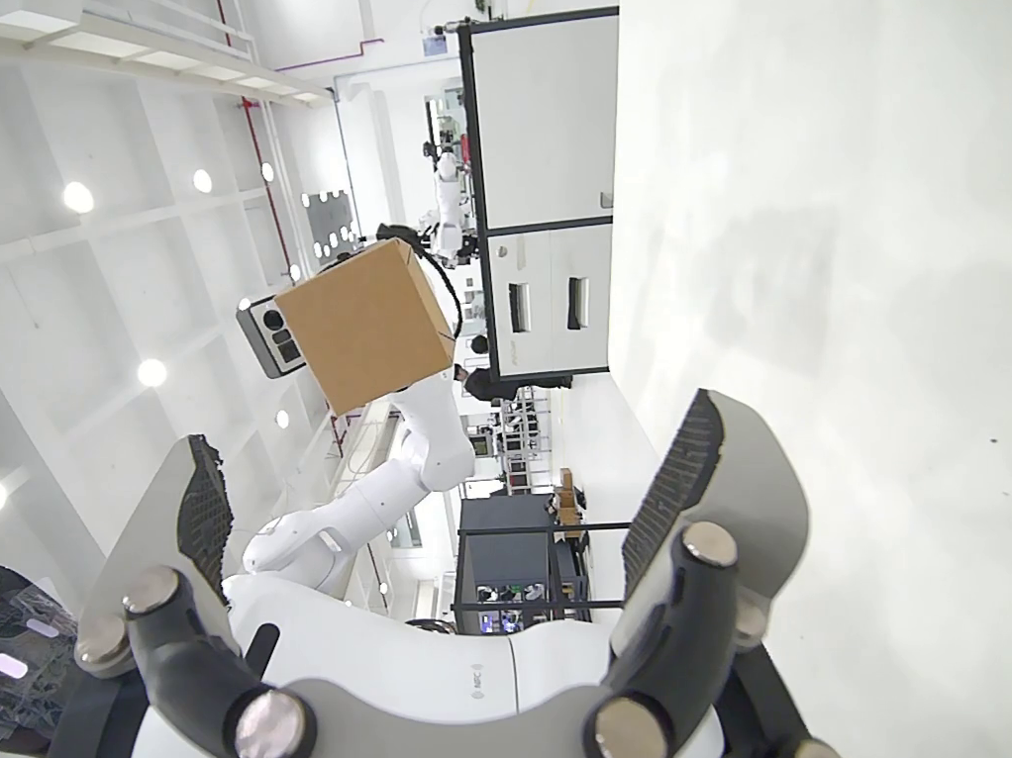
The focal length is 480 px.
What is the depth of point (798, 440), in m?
0.310
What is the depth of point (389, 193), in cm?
675.7
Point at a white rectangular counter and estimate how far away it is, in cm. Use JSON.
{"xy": [886, 300], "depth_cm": 22.5}
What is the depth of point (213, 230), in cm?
542.9
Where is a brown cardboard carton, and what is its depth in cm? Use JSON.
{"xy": [365, 336], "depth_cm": 27.8}
